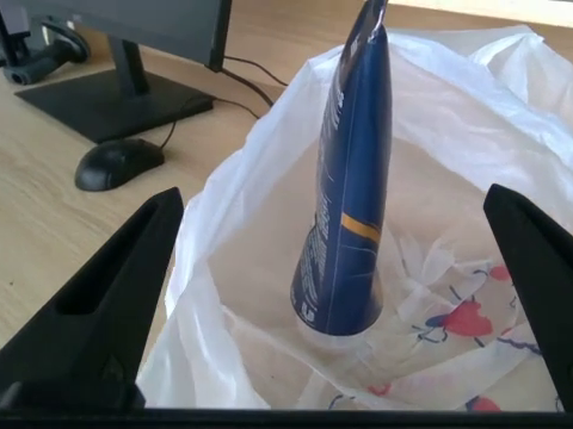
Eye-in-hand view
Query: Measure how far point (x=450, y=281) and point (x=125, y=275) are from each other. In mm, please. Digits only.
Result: 249
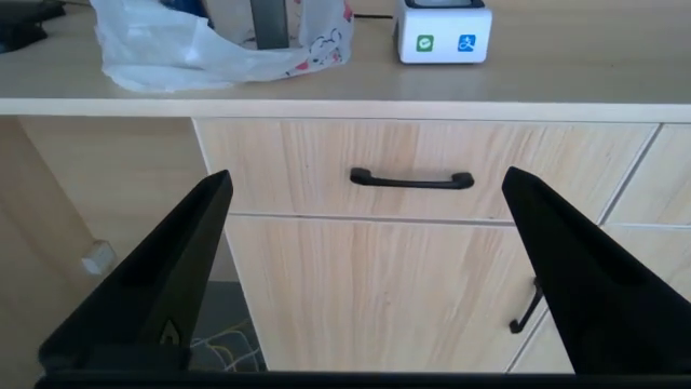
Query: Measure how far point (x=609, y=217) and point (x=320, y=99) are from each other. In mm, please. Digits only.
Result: 368
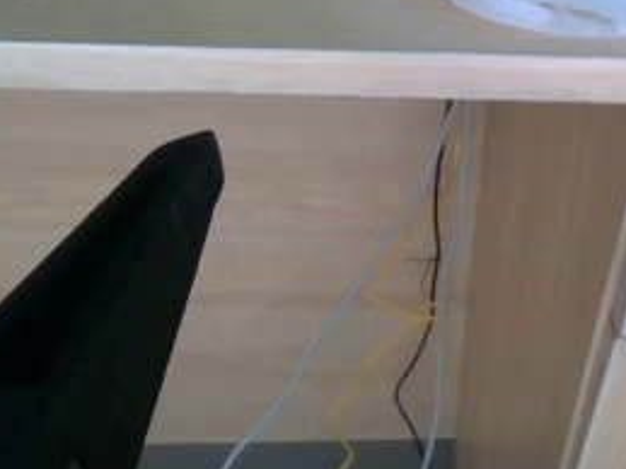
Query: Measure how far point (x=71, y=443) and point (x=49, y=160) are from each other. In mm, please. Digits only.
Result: 854
